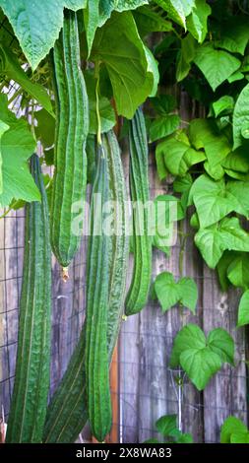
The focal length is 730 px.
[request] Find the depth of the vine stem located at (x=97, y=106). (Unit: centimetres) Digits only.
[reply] 118.9
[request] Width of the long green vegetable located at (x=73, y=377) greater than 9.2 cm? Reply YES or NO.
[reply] NO
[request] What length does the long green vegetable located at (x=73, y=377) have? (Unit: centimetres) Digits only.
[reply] 49.9
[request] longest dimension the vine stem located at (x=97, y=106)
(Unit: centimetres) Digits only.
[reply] 13.2
